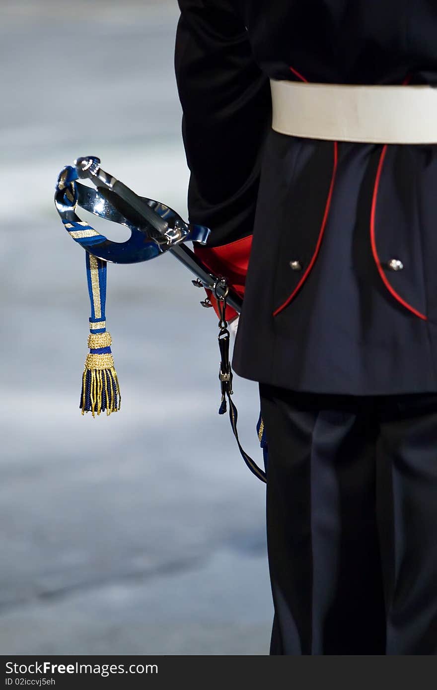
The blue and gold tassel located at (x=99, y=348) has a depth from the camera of 1.867 meters.
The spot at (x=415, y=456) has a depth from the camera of 1.620 meters.
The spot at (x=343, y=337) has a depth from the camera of 1.601 meters.
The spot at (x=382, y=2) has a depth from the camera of 1.537 meters.
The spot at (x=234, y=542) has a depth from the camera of 2.393 meters.
